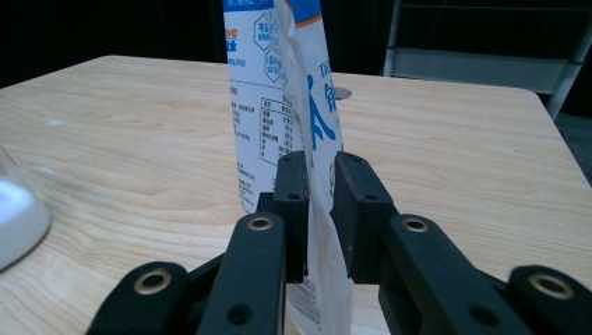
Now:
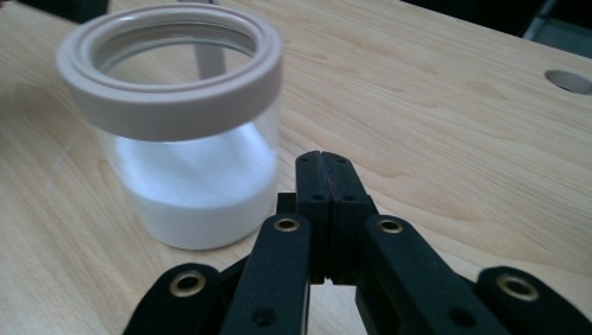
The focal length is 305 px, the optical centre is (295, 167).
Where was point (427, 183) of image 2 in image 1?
[184, 190]
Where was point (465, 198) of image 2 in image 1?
[210, 193]
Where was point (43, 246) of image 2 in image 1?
out of view
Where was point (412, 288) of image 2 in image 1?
on the gripper
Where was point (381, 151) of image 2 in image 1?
[156, 178]
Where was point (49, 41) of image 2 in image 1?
out of view
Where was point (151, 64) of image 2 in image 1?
out of view
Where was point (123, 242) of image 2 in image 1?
out of view
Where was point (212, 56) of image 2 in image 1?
out of view
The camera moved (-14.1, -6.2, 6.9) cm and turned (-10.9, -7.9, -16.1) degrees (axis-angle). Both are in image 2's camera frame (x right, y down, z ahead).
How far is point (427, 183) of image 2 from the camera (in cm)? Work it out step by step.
In image 1: (184, 190)
Lens distortion: small
With the camera's turn undone = (184, 190) rotated by (10.9, 7.9, 16.1) degrees = (234, 108)
Shift in x = 234 − 427 = -193 px
Pixels from centre = 234 − 295 = -61 px
Depth = (focal length × move right − pixels from centre × move ahead) / shift = (305 × (-14.1) − (-61) × 6.9) / (-193) = (-4300.5 − (-420.9)) / (-193) = -3879.6 / (-193) = 20.1 cm
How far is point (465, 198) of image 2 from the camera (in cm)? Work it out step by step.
In image 1: (210, 193)
Lens distortion: small
With the camera's turn undone = (210, 193) rotated by (10.9, 7.9, 16.1) degrees = (257, 117)
Shift in x = 257 − 465 = -208 px
Pixels from centre = 257 − 295 = -38 px
Depth = (focal length × move right − pixels from centre × move ahead) / shift = (305 × (-14.1) − (-38) × 6.9) / (-208) = (-4300.5 − (-262.2)) / (-208) = -4038.3 / (-208) = 19.4 cm
